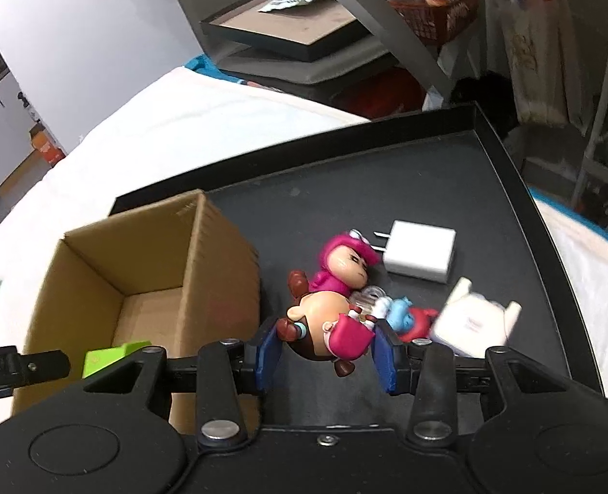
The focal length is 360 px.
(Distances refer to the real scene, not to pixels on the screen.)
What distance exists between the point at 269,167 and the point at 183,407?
24.6cm

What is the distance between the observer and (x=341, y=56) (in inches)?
20.93

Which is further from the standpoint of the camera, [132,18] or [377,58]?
[132,18]

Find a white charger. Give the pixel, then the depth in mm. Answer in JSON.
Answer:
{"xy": [421, 251], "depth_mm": 232}

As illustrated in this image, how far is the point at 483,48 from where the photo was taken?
2.002 ft

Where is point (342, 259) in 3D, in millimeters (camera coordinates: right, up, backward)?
(25, -8, -234)

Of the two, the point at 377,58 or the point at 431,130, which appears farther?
the point at 377,58

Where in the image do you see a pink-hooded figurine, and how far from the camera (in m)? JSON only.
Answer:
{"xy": [345, 263], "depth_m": 0.232}

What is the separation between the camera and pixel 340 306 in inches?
4.99

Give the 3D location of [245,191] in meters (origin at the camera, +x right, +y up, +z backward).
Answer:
(-0.057, 0.054, -0.347)

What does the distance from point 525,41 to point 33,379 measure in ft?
2.209

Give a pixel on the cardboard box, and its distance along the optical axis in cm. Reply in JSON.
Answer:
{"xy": [220, 268], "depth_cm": 21.3}

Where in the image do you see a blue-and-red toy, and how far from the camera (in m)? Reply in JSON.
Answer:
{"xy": [407, 318], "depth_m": 0.211}

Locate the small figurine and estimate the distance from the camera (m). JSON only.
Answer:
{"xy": [318, 331], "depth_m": 0.122}

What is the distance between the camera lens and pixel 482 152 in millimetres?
284

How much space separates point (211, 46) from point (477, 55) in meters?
0.597

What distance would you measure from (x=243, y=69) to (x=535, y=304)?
0.633 m

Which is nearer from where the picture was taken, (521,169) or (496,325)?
(496,325)

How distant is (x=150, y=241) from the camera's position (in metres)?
0.245

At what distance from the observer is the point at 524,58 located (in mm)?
422

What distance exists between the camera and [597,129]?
1.297ft

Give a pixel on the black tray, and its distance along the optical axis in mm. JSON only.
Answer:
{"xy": [505, 171], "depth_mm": 250}

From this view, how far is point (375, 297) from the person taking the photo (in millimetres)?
230
